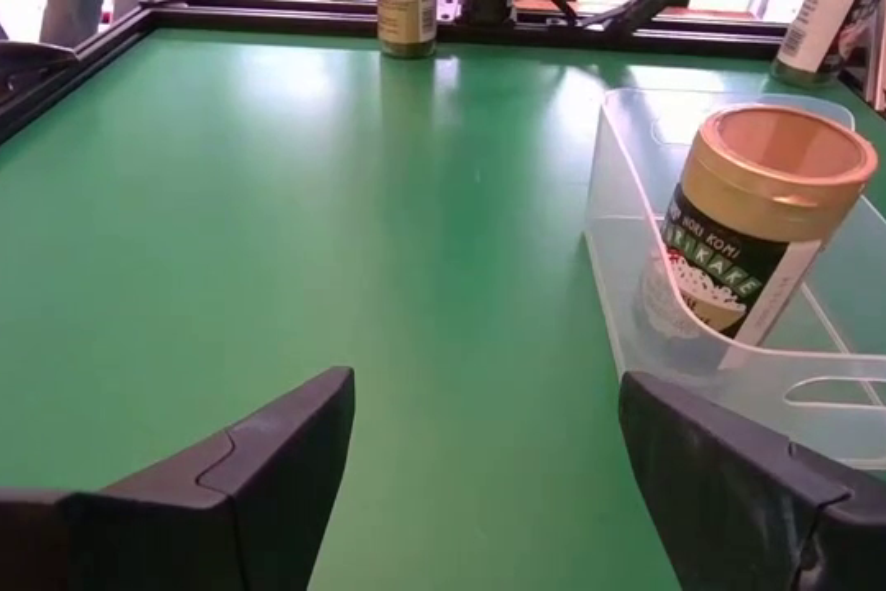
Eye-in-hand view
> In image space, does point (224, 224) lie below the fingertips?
no
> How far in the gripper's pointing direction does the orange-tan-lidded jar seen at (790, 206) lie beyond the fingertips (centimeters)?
7.2 centimeters
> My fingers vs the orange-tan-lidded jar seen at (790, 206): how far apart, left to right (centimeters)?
right by 10.1 centimeters
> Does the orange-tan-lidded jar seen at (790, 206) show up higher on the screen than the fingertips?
yes
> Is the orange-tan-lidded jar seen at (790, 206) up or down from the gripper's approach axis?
up
